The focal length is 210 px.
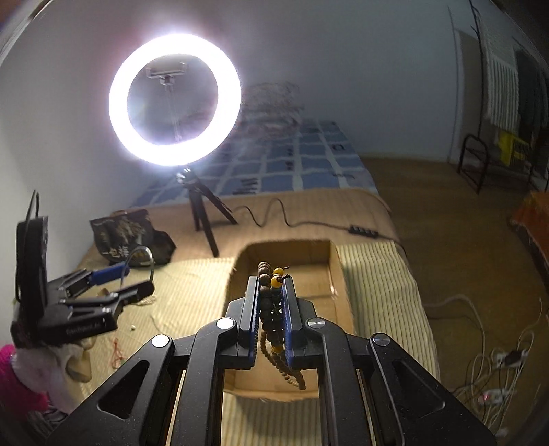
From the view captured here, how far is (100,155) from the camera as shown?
622 mm

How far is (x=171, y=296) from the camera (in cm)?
39.2

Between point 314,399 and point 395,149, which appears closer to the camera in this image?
point 314,399

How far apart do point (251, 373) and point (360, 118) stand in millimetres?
1711

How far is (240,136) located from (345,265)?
98.5cm

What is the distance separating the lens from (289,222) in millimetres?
522

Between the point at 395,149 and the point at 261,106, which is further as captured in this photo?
the point at 395,149

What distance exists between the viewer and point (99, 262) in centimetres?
50.1

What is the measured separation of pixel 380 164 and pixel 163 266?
1.610m

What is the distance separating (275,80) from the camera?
4.206ft

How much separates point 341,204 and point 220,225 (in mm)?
332

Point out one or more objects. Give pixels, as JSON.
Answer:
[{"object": "pink sleeve", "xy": [13, 381]}]

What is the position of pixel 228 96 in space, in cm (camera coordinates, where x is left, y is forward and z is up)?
(7.2, 30.8, 22.7)

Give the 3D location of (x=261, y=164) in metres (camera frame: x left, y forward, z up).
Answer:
(0.035, 0.873, 0.270)

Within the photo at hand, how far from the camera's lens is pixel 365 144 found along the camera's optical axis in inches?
59.24

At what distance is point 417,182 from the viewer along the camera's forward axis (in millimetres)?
1197

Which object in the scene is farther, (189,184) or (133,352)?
(189,184)

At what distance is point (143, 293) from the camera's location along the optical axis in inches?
6.64
